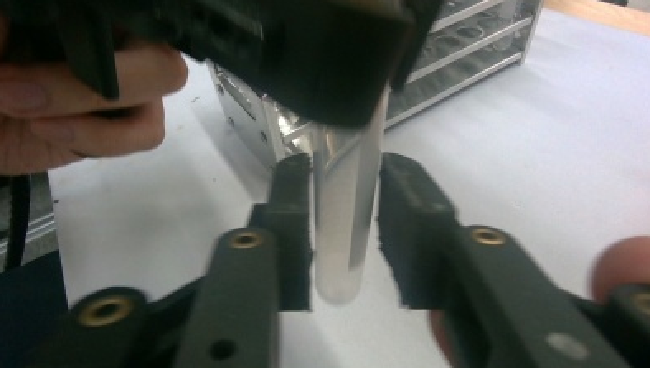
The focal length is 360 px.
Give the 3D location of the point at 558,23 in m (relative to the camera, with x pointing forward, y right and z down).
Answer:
(0.361, 0.233, -0.160)

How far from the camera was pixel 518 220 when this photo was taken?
0.208m

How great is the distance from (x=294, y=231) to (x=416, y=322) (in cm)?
12.4

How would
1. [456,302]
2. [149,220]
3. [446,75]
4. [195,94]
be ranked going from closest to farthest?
[456,302]
[149,220]
[446,75]
[195,94]

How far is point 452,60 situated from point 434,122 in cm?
4.6

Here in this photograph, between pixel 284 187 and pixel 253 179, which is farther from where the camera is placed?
pixel 253 179

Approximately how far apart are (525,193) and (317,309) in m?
0.145

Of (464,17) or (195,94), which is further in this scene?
(195,94)

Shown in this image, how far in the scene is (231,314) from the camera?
5.3cm

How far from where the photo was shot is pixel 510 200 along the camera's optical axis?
8.58 inches

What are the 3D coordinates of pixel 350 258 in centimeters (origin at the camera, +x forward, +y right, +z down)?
(9.8, 0.7, 2.0)

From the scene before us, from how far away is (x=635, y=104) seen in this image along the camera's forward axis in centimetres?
26.7

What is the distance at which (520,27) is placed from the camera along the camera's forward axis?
287mm

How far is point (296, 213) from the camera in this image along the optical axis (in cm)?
7.6

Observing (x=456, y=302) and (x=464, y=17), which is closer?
(x=456, y=302)

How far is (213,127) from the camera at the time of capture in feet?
0.963

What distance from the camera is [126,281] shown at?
0.201m

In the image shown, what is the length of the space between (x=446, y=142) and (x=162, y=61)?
194mm

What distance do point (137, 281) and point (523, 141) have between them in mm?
265

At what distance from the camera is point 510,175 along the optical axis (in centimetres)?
23.1

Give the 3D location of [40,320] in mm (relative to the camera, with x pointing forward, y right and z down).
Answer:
(237, -193, 93)

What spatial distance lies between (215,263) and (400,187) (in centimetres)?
4.4

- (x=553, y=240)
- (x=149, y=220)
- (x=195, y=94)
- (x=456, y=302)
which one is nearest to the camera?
(x=456, y=302)
